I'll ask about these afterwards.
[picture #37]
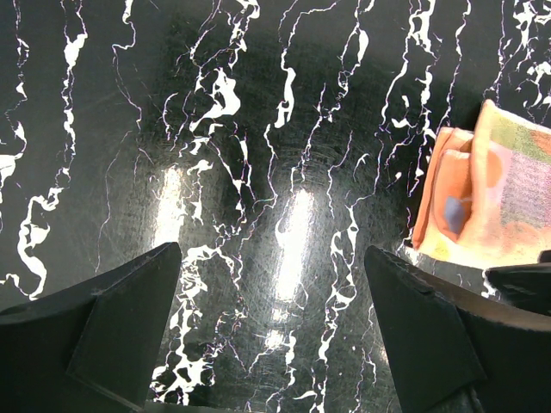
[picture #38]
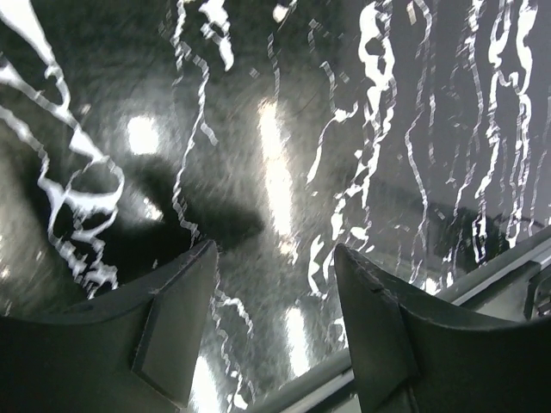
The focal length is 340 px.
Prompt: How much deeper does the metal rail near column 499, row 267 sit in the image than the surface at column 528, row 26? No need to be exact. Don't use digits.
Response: six centimetres

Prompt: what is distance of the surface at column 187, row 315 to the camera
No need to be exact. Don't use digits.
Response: eleven centimetres

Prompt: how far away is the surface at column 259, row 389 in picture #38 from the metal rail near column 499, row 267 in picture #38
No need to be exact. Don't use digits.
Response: twenty-seven centimetres

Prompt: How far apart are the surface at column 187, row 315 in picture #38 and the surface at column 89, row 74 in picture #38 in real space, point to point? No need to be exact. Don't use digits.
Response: nine centimetres

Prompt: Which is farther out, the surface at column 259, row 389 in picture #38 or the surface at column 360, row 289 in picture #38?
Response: the surface at column 259, row 389 in picture #38

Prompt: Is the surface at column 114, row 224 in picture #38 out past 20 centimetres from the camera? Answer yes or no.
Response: no

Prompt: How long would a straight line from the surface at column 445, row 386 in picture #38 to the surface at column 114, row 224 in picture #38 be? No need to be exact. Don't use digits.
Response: twelve centimetres

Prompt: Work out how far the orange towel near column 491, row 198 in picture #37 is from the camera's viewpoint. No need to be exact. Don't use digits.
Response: thirty centimetres

